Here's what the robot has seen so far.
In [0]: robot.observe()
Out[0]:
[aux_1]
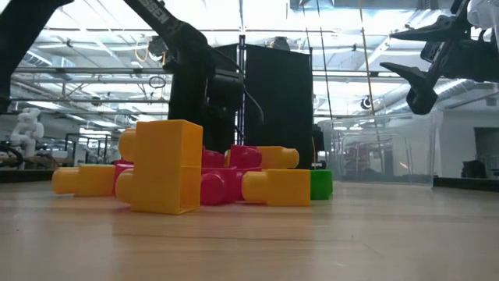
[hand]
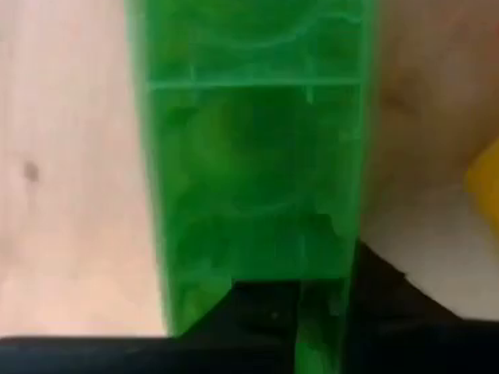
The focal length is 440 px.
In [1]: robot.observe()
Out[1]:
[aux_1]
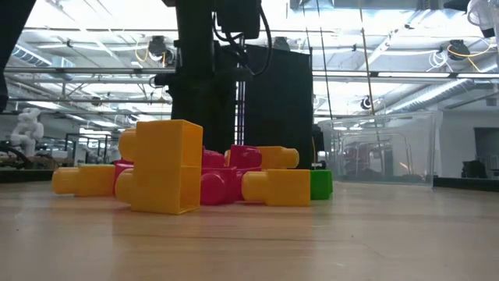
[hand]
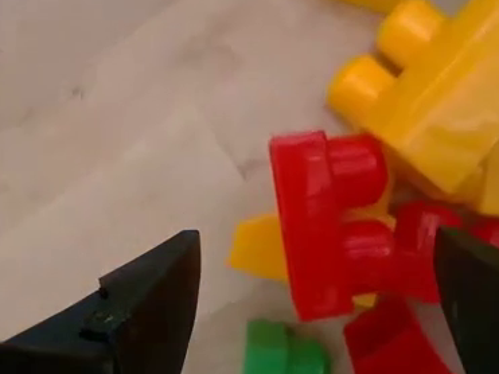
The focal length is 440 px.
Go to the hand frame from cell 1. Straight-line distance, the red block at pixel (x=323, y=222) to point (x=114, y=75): 13.6 cm.
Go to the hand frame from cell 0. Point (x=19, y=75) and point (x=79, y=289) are 6.5 cm apart.
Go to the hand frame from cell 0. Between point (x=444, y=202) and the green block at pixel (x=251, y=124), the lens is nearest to the green block at pixel (x=251, y=124).
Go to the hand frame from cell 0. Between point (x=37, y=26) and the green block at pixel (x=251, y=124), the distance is 6.4 cm.
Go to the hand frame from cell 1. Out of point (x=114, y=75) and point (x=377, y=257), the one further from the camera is point (x=114, y=75).
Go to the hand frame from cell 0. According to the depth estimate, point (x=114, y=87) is 10.6 cm from the camera.
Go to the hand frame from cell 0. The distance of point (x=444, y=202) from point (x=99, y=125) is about 8.7 cm.
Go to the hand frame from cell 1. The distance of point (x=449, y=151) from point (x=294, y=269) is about 6.4 cm.
